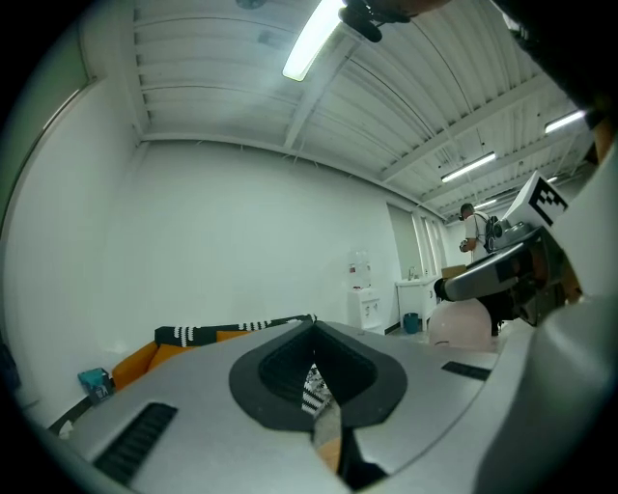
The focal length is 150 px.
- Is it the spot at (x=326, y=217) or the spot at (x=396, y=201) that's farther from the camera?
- The spot at (x=396, y=201) is further away.
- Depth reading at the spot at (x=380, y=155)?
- Its depth is about 2.14 m.
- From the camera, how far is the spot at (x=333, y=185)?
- 2.18 m, roughly.
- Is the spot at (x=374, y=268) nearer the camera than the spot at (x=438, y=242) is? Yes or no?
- yes
